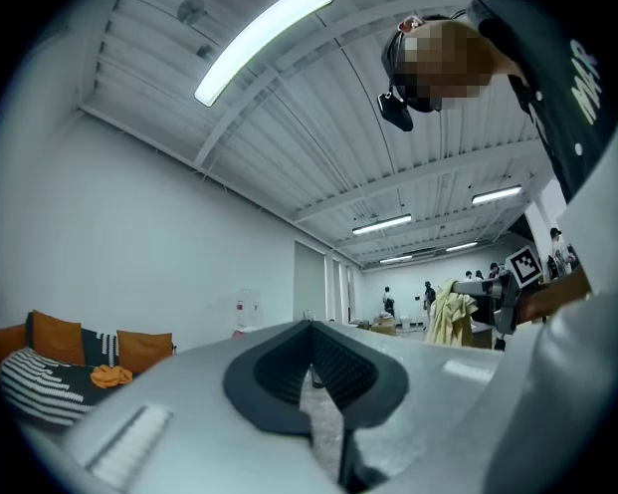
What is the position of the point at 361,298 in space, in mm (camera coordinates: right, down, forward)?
(1811, 1766, 4864)

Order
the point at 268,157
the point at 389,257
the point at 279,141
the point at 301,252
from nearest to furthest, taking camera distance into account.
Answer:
the point at 279,141, the point at 268,157, the point at 301,252, the point at 389,257

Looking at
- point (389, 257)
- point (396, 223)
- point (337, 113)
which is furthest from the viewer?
point (389, 257)

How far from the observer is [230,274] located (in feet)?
5.952

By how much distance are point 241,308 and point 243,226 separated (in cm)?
118.0

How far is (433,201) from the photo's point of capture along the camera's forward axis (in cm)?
239.9

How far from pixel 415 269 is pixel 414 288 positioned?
0.647 metres

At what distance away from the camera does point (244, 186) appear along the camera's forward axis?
6.723ft

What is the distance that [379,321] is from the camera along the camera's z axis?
3820mm

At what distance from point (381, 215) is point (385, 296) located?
3.097 m

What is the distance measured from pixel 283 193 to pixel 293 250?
1.122 metres

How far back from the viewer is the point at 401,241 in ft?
13.580

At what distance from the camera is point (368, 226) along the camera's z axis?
2757 mm

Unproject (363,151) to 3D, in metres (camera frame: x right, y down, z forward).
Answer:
(0.682, -1.186, 1.630)

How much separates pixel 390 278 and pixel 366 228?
3072 mm

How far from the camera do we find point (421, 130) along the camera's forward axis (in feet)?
4.026

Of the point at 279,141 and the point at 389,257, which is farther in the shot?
the point at 389,257

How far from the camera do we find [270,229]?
258.8 cm

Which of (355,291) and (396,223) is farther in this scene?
(355,291)

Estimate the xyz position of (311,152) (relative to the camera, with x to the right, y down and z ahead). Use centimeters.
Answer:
(3.7, -116.3, 167.6)

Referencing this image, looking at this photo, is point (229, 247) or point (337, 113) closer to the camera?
point (337, 113)

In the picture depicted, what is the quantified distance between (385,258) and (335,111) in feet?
14.733

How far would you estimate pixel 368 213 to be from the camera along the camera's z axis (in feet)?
9.581
